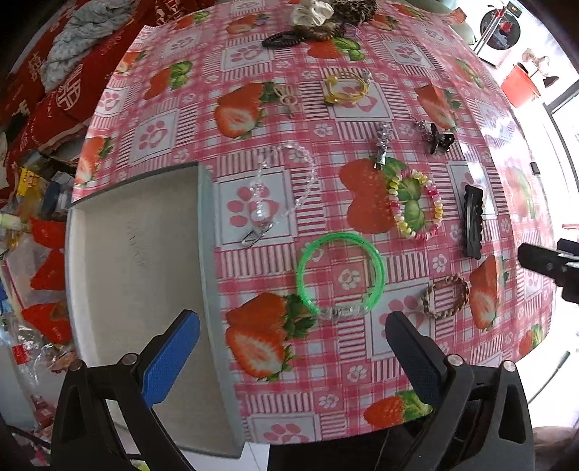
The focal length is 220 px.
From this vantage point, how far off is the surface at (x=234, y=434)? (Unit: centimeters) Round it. About 15 cm from the camera.
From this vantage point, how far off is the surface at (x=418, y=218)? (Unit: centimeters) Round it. About 19 cm from the camera.
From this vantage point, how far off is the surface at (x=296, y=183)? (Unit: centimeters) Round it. About 20 cm from the camera.
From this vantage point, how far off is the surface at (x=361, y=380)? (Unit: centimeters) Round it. About 18 cm from the camera.
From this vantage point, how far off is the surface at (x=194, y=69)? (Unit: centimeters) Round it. About 23 cm from the camera.
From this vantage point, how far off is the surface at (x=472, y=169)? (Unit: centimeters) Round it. About 19 cm from the camera.
